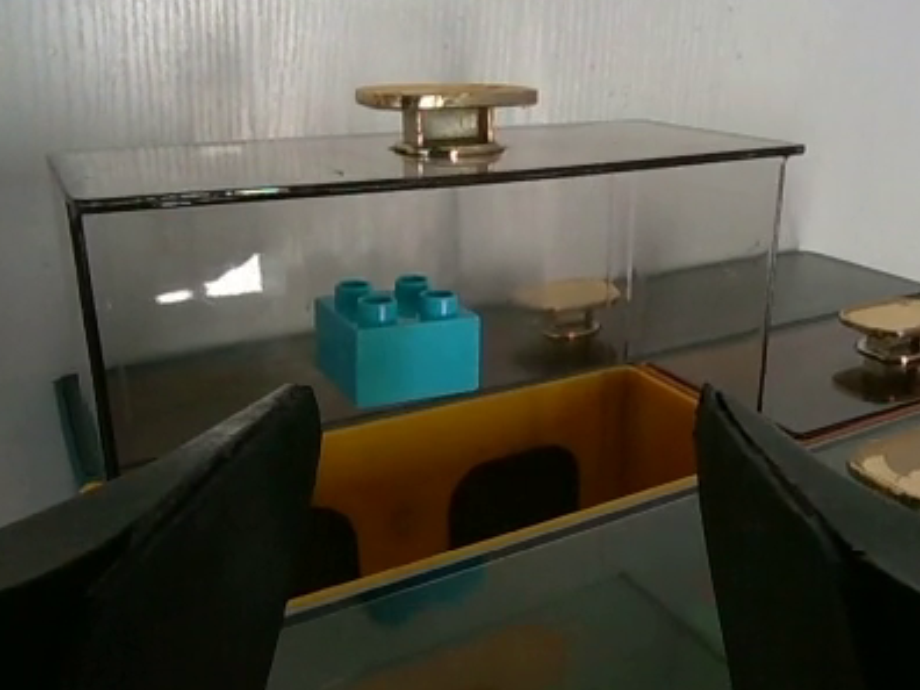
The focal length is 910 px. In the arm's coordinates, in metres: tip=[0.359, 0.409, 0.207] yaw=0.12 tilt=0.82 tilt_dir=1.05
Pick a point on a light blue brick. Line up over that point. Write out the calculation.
Light blue brick: pixel (398, 342)
Where the gripper would land: (346, 306)
Gap right in the image ≈ 0.010 m
Gap up in the image ≈ -0.009 m
Image right, in the arm's axes = (cos(yaw), sin(yaw)) = (cos(0.12), sin(0.12)) = (0.993, 0.120)
Image up, in the arm's axes = (-sin(yaw), cos(yaw)) = (-0.120, 0.993)
Move = gap right · image right + gap up · image up = 0.010 · (0.993, 0.120) + (-0.009) · (-0.120, 0.993) = (0.011, -0.008) m
Target = tip + move = (0.359, 0.409) + (0.011, -0.008) = (0.370, 0.401) m
Length of the move = √(0.011² + (-0.008)²) = 0.014 m
Lined up to begin with (within 0.02 m)? 0.014 < 0.02, so yes
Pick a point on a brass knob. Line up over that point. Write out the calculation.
Brass knob: pixel (447, 117)
Where the gripper would land: (346, 306)
Gap right in the image ≈ 0.020 m
Gap up in the image ≈ 0.043 m
Image right, in the arm's axes = (cos(yaw), sin(yaw)) = (cos(0.12), sin(0.12)) = (0.993, 0.120)
Image up, in the arm's axes = (-sin(yaw), cos(yaw)) = (-0.120, 0.993)
Move = gap right · image right + gap up · image up = 0.020 · (0.993, 0.120) + 0.043 · (-0.120, 0.993) = (0.015, 0.045) m
Target = tip + move = (0.359, 0.409) + (0.015, 0.045) = (0.374, 0.454) m
Length of the move = √(0.015² + 0.045²) = 0.047 m
Lined up to begin with (within 0.02 m)? 0.047 ≥ 0.02, so no
